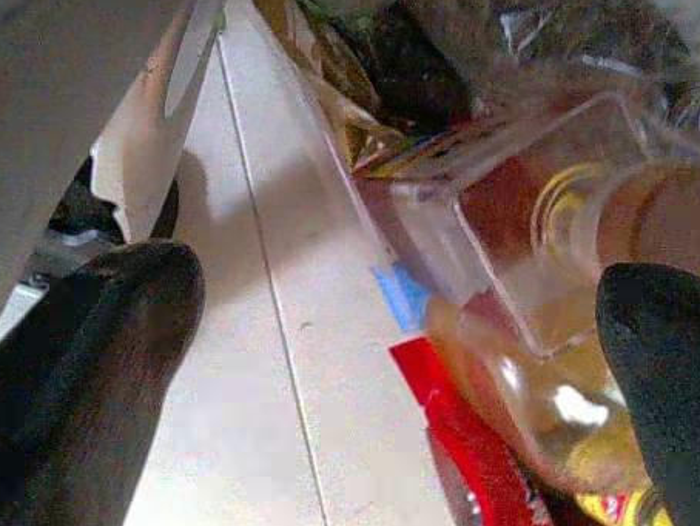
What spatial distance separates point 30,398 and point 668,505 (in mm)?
80

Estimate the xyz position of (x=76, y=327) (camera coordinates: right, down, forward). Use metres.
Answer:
(-0.030, 0.007, 0.069)

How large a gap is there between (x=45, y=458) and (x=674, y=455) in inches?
2.97

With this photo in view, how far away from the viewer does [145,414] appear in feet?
0.268

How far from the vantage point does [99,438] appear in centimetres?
6.7

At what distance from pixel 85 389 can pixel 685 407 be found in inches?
2.82

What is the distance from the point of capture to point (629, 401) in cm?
9.5

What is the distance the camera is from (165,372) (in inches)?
3.47

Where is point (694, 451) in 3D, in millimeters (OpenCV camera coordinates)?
(43, 23, 79)

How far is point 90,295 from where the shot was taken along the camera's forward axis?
73mm

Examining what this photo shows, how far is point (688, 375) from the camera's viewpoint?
79 millimetres

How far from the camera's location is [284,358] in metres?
0.584

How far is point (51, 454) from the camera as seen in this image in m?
0.059

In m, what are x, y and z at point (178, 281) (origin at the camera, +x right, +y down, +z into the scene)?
(-0.024, 0.003, 0.088)

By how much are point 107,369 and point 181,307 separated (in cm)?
2.4

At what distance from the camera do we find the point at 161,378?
87 mm
